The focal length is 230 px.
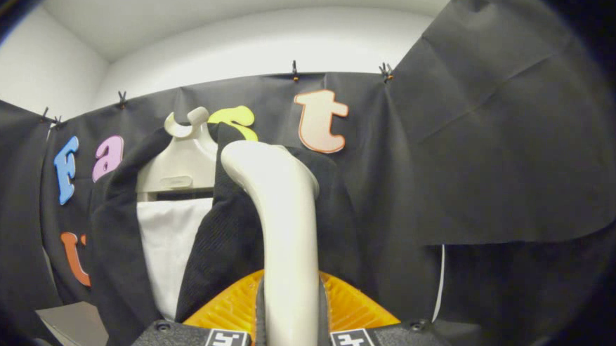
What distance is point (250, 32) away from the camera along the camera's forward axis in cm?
100.8

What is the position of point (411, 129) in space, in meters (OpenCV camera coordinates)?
(0.356, -0.173, 0.709)

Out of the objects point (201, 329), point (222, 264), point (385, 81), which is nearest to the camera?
point (201, 329)

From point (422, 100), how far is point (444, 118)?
131 mm

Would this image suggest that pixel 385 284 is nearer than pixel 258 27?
Yes

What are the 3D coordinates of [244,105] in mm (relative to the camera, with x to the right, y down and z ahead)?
(-222, -279, 755)

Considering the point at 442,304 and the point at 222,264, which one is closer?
the point at 222,264

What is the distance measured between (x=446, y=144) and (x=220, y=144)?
568mm

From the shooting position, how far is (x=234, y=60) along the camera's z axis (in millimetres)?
919

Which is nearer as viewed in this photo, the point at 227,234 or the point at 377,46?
the point at 227,234

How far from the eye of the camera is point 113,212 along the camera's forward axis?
0.20 m

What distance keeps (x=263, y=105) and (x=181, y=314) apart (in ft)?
2.50

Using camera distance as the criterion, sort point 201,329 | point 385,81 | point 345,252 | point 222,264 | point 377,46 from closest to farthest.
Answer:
point 201,329
point 222,264
point 345,252
point 385,81
point 377,46

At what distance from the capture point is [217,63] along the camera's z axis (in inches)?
36.13

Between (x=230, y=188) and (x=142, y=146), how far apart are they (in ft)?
0.61

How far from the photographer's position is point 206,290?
0.15 m

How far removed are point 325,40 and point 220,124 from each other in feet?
3.25

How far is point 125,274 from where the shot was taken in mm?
169

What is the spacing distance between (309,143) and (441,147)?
414mm

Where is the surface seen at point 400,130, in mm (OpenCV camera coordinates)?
(338, -181, 768)

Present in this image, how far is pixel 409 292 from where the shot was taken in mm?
599

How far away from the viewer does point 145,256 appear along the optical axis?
204 mm

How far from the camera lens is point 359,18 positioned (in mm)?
1036
